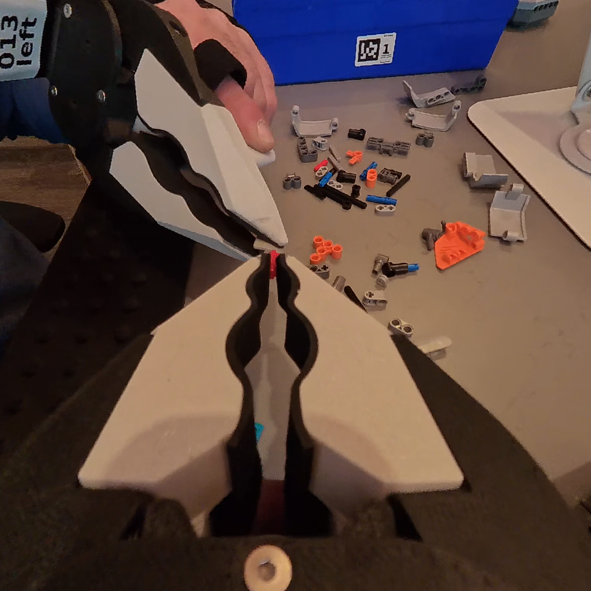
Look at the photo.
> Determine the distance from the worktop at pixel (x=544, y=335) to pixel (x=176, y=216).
22.5 cm
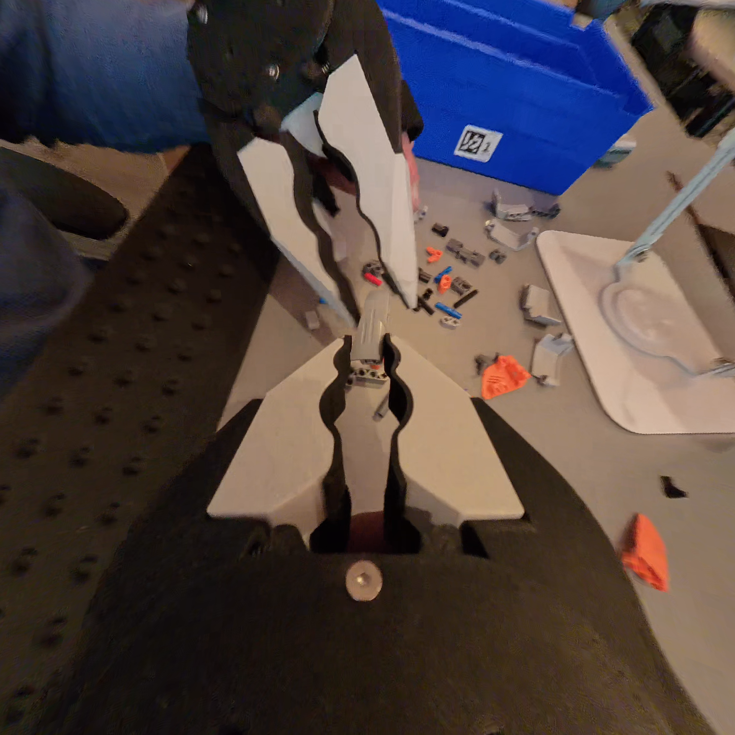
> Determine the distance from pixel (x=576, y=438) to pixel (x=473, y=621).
24.0 cm
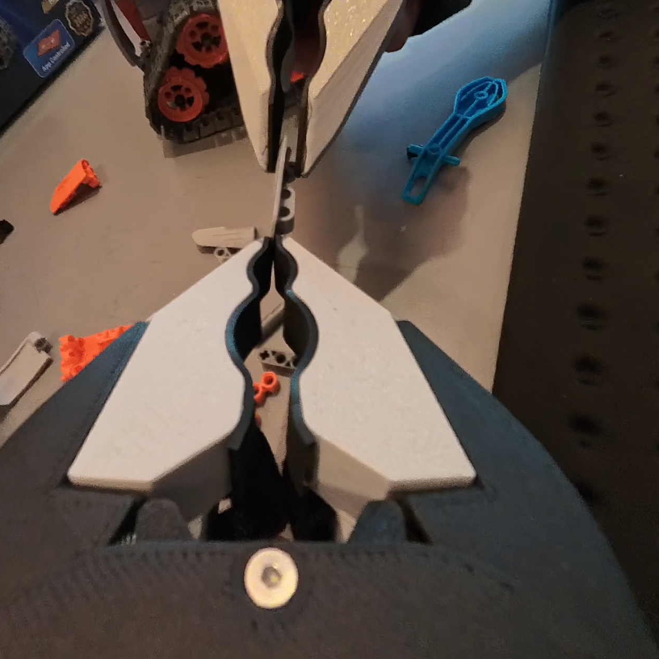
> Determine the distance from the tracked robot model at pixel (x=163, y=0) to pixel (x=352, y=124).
14.1 cm
